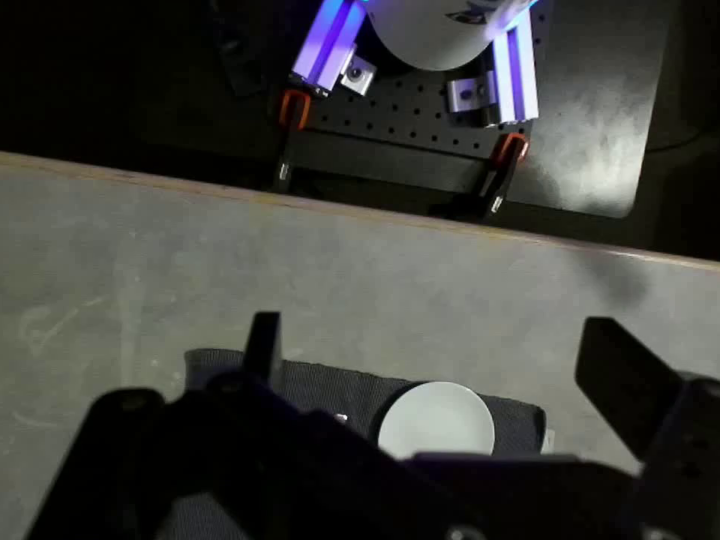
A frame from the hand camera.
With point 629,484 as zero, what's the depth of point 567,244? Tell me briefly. Close to 583 millimeters.
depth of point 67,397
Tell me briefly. It's roughly 585 millimeters from the lens.
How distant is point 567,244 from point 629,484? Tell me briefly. About 621 millimeters.
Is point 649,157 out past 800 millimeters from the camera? yep
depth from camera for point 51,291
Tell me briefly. About 571 millimeters.
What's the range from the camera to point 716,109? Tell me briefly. I'd estimate 1597 millimeters.
